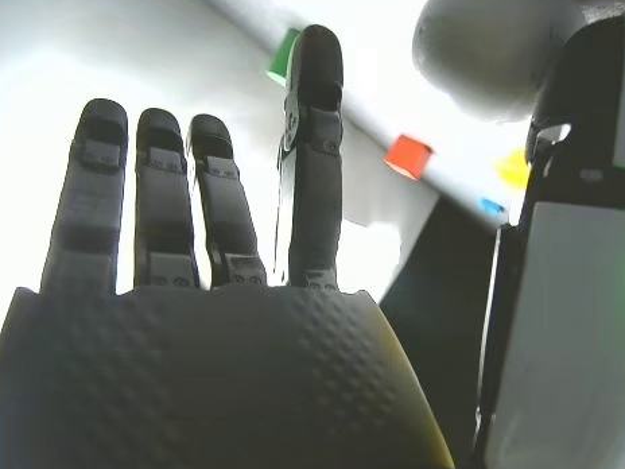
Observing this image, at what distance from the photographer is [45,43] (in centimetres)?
34.4

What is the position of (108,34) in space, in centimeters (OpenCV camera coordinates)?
(-16.1, -15.7, 36.9)

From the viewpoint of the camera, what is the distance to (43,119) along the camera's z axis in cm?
36.0

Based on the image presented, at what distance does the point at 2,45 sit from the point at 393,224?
0.55 metres

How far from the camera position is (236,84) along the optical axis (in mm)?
459

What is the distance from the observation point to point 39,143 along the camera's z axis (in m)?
0.36

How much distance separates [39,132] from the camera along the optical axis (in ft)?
1.19

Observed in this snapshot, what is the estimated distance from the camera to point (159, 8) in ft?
1.26

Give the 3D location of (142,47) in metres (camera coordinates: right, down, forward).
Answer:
(-0.142, -0.155, 0.389)

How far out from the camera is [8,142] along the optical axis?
0.35 m

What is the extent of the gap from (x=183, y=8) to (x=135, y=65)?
0.06m

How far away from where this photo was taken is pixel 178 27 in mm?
402

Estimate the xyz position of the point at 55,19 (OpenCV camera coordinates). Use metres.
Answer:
(-0.188, -0.157, 0.342)

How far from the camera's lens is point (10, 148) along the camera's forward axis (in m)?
0.35

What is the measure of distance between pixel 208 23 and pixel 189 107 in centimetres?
7.4
